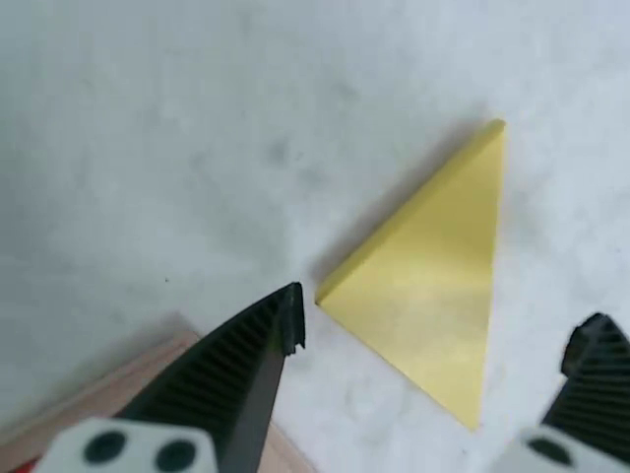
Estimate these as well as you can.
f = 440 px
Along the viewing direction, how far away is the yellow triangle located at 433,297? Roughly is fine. Looks like 14 cm.
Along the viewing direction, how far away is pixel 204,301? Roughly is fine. Looks like 14 cm.
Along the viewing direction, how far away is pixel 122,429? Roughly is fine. Looks like 7 cm.
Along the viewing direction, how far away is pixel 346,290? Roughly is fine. Looks like 14 cm.
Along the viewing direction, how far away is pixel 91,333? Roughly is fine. Looks like 15 cm.
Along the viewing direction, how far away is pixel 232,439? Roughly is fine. Looks like 8 cm.
